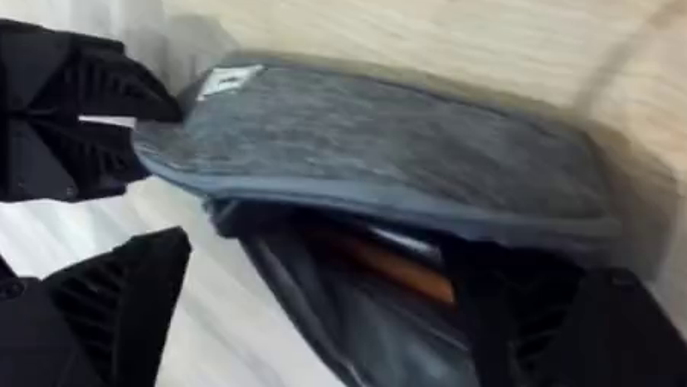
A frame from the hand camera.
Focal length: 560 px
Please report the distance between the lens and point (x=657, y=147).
Approx. 7.8 in.

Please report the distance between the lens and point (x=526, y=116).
Approx. 8.3 in.

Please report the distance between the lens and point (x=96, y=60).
Approx. 10.8 in.

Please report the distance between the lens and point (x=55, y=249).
Approx. 23.2 in.

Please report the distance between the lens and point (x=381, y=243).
Approx. 9.4 in.

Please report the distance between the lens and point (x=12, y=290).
Approx. 5.4 in.

